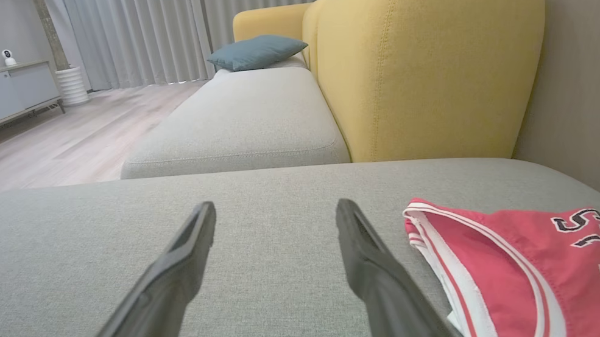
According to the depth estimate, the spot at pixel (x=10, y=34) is 2.489 meters from the camera.
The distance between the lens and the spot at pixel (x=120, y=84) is 3.688 meters.
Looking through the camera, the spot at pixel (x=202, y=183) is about 0.472 meters away.
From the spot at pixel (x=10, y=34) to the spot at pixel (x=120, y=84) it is 1.262 meters.
